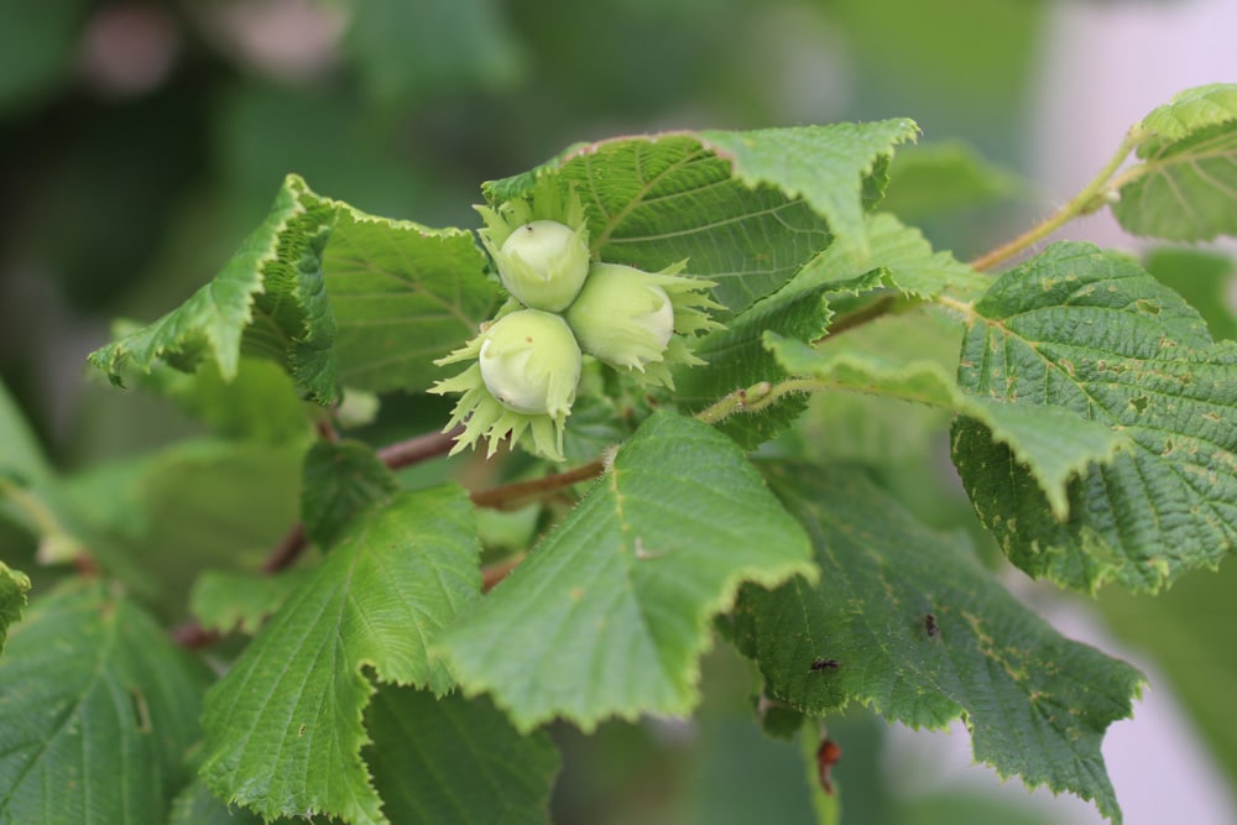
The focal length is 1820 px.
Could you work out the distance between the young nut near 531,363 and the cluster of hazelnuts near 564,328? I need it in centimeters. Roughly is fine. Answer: ~1 centimeter
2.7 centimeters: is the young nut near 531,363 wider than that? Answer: No
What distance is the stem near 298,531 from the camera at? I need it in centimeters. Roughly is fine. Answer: ~32 centimeters
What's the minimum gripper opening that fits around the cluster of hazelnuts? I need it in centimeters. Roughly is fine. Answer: ~4 centimeters
